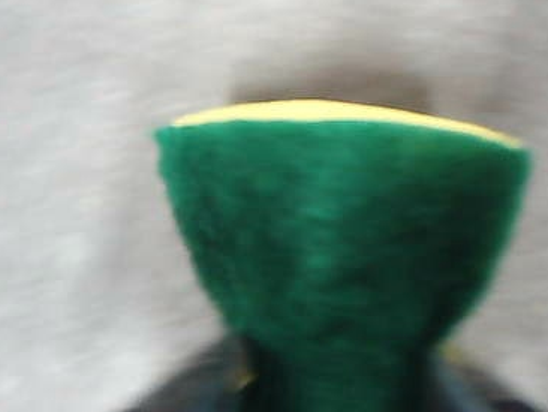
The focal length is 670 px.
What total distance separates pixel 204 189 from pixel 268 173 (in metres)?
0.01

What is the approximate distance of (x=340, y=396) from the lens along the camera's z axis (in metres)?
0.12

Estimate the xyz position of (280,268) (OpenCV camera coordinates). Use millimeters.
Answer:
(1, 12, 123)

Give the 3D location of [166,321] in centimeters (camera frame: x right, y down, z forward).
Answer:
(-2.3, 2.5, 14.8)

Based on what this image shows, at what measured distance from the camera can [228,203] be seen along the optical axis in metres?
0.13

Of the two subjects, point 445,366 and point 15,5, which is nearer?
point 445,366

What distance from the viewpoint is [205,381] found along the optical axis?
107 millimetres

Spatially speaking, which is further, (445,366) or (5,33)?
(5,33)

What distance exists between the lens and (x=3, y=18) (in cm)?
15.0

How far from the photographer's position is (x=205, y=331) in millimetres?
147

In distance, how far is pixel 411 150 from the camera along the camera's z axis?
0.12m

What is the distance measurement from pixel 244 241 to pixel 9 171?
5.8cm

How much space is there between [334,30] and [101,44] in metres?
0.05

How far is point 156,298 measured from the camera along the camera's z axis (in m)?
0.15

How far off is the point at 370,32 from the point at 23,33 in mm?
73

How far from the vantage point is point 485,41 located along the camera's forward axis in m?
0.14

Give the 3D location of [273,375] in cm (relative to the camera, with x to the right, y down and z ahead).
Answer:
(0.0, 3.1, 12.4)

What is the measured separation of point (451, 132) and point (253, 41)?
1.85 inches

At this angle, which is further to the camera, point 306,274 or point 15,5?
point 15,5

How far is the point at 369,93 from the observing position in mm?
141

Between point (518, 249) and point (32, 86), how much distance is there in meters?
0.11
